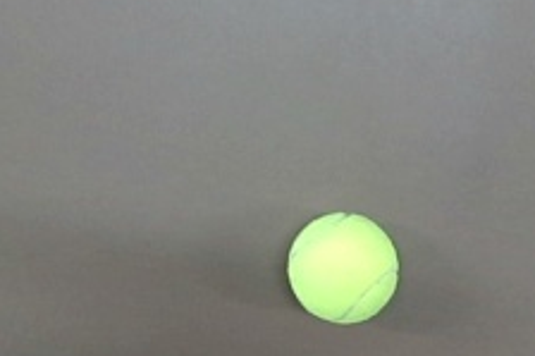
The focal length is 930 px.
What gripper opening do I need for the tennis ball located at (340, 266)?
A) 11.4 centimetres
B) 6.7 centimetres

B) 6.7 centimetres

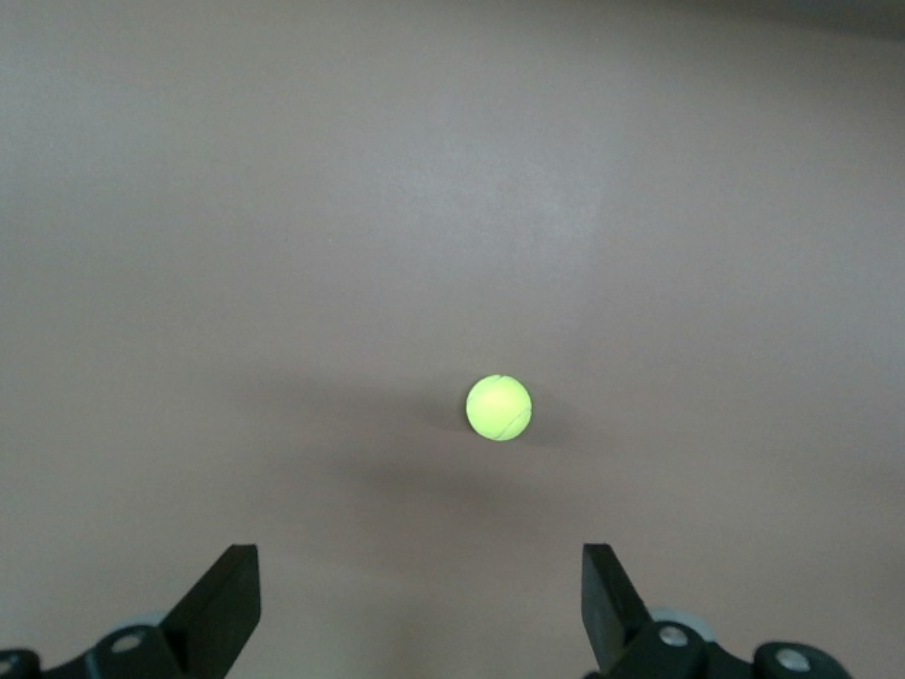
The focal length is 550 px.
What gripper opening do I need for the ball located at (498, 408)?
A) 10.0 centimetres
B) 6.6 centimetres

B) 6.6 centimetres

